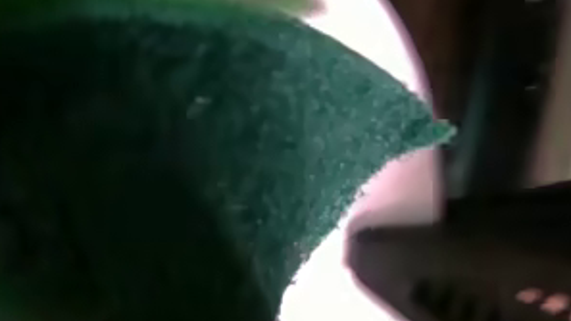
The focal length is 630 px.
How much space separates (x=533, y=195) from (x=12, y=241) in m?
0.102

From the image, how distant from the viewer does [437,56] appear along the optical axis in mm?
186

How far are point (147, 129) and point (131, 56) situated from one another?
11 millimetres

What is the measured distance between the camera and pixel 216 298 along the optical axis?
0.266 ft

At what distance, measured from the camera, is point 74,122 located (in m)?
0.084

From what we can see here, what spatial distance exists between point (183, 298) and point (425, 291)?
0.254ft

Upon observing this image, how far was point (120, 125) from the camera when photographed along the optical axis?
0.278 ft

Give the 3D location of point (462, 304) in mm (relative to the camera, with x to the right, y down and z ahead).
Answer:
(36, 30, 141)

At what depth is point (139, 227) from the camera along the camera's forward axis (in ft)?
0.268

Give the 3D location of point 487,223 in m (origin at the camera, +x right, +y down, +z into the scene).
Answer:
(0.039, 0.012, 0.132)

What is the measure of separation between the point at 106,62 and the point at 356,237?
0.262 feet

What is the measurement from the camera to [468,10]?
0.640ft

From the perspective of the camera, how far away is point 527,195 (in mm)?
138

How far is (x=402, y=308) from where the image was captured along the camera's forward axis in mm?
149

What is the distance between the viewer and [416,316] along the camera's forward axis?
14.6 centimetres

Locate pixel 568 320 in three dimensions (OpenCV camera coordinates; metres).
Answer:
(0.058, 0.033, 0.145)
